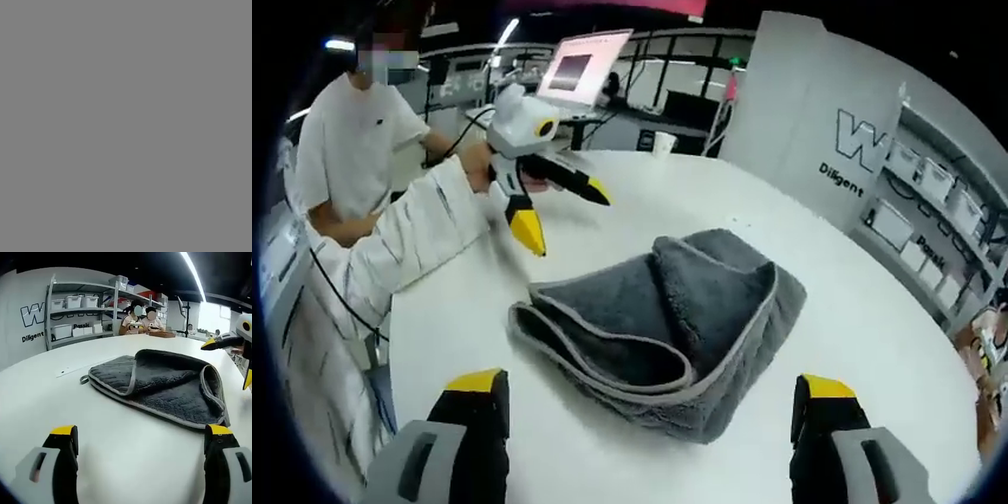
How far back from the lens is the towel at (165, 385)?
approx. 20.3 cm

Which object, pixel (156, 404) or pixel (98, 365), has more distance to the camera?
pixel (98, 365)

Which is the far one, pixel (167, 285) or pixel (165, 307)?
pixel (165, 307)

